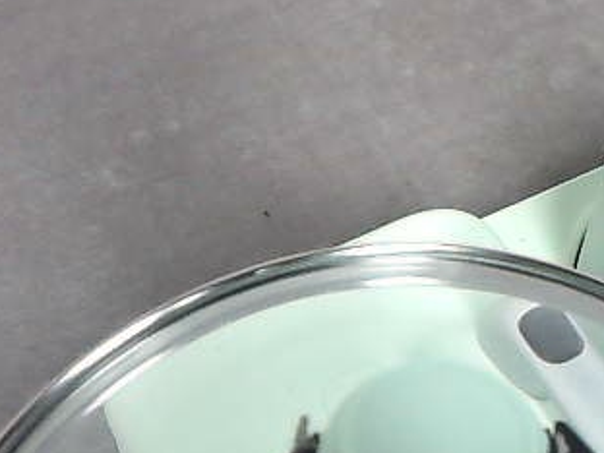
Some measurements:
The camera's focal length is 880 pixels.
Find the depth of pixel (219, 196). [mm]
Estimated at 479 mm.
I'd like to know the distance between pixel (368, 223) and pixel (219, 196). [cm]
I'd say 8.1 cm.
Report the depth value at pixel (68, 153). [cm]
50.1 cm, roughly.
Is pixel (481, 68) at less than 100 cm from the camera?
Yes.
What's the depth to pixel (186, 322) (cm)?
Depth: 17.2 cm.
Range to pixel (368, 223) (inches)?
Depth: 18.2 in.
